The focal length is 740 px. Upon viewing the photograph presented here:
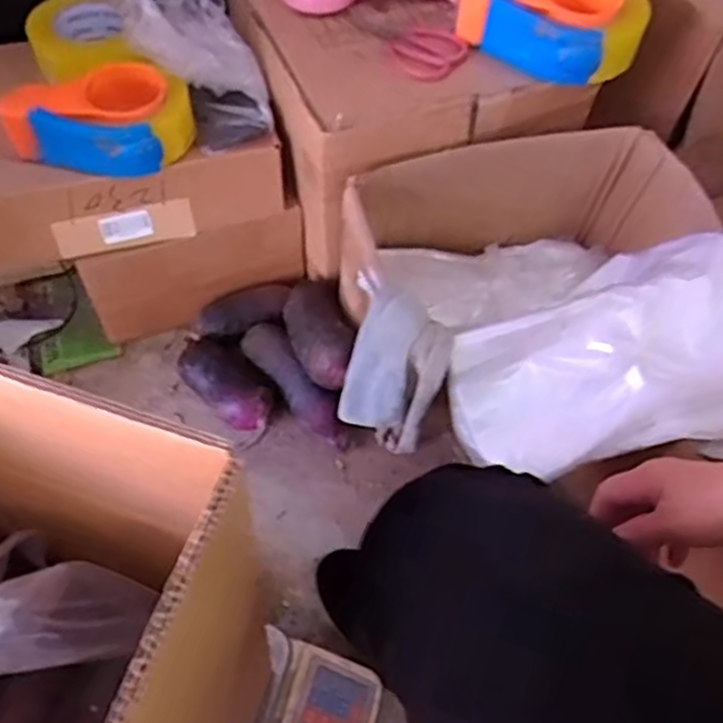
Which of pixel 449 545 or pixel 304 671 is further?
pixel 304 671

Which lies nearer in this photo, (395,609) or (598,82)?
(395,609)

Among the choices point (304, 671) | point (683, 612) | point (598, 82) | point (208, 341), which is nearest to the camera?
point (683, 612)

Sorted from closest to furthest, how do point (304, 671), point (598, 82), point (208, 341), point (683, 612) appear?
point (683, 612), point (304, 671), point (598, 82), point (208, 341)

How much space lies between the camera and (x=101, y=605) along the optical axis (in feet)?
1.216

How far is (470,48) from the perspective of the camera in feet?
2.390

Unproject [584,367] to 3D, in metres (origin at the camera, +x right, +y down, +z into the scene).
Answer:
(0.193, 0.005, 0.642)

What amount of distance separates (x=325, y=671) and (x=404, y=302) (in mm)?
334

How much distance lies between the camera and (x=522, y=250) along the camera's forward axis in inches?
33.44

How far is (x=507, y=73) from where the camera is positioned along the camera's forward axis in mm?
721

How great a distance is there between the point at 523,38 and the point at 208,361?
0.458 metres

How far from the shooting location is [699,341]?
644 millimetres

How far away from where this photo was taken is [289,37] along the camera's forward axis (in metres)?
0.729

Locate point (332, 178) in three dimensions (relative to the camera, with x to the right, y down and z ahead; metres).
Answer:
(-0.028, -0.177, 0.717)

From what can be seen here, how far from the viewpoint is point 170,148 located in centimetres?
71.8

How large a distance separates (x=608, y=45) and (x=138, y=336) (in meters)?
0.586

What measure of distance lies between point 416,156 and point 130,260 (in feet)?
1.044

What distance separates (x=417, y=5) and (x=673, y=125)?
36.9 cm

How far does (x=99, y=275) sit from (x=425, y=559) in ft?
1.746

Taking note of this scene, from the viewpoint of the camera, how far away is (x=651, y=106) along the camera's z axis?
2.945 ft

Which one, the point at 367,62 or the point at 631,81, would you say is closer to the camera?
the point at 367,62

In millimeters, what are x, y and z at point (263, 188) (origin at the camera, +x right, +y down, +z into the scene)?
(-104, -183, 784)

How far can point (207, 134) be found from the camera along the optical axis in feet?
2.468
